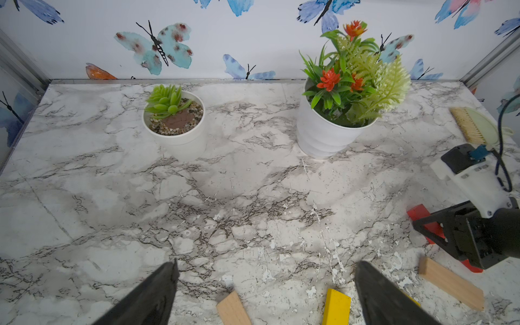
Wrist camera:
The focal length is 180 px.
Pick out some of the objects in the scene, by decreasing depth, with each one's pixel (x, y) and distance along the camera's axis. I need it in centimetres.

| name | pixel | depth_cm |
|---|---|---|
| white potted succulent | [176, 118] | 28.1 |
| yellow block | [338, 304] | 25.6 |
| white potted flower plant | [349, 87] | 24.8 |
| wooden block | [231, 311] | 24.1 |

